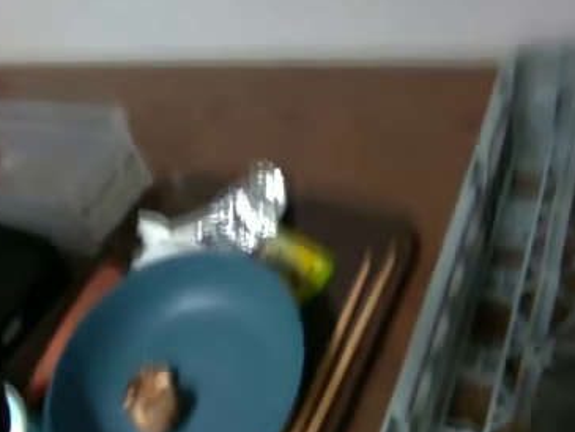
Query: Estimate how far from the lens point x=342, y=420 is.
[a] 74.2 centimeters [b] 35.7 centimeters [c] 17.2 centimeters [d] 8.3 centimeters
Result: b
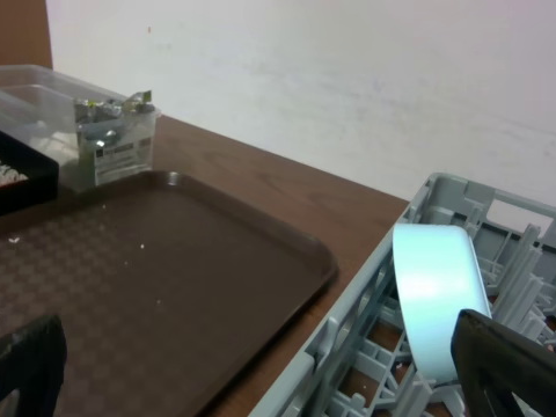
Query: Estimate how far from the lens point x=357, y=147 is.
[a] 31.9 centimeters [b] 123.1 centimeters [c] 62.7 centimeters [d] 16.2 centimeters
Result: c
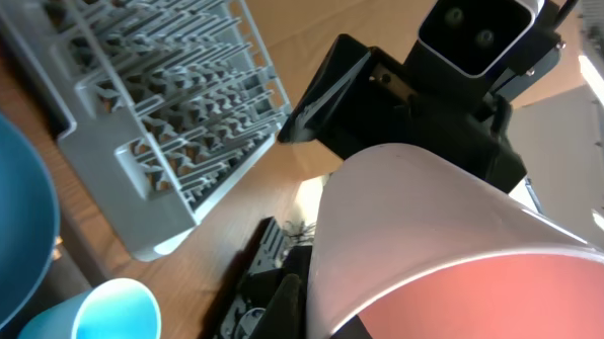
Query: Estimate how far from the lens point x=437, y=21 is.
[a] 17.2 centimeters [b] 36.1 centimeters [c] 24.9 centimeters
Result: a
